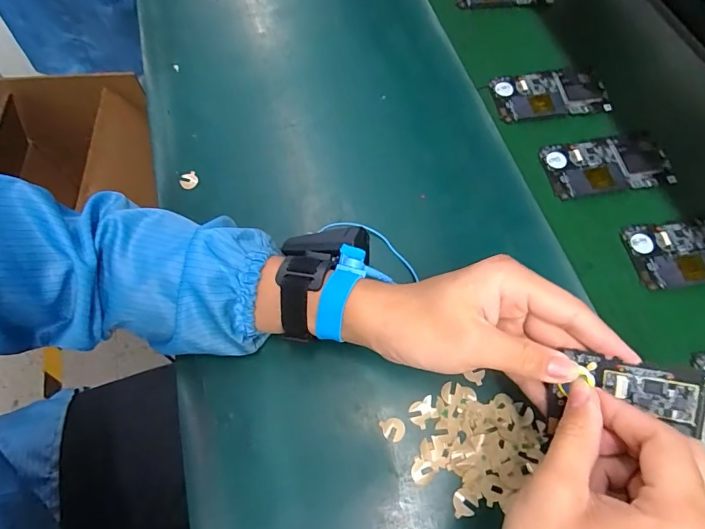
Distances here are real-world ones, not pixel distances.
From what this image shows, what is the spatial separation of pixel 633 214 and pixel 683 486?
0.965 feet

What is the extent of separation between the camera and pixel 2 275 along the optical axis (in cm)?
26.4

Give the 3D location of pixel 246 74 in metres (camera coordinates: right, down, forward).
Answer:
(-0.126, -0.225, 0.496)

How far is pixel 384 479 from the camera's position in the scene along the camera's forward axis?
317 millimetres

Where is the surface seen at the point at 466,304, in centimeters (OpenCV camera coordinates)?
(6.8, 2.4, 25.0)

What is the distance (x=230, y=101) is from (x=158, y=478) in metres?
0.44

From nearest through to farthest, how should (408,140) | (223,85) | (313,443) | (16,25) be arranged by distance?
(313,443)
(408,140)
(223,85)
(16,25)

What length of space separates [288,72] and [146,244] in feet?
0.92

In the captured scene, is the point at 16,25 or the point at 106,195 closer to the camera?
the point at 106,195

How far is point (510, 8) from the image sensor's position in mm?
540

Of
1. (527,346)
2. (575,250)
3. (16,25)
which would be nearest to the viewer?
(527,346)

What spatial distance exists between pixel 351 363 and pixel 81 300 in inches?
8.48

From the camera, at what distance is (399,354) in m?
0.27

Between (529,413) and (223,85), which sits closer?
(529,413)

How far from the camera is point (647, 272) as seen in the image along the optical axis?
14.97 inches

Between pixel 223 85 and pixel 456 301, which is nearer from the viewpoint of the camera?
pixel 456 301

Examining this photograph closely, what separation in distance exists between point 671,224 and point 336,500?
39.1 cm

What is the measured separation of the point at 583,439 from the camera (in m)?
0.22

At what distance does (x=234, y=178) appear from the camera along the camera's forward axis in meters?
0.44

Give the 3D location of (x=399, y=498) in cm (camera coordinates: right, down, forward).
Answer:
(3.5, 17.4, 31.1)

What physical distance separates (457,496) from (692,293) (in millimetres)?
276

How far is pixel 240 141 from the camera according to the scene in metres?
0.45

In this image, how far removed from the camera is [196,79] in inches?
19.39
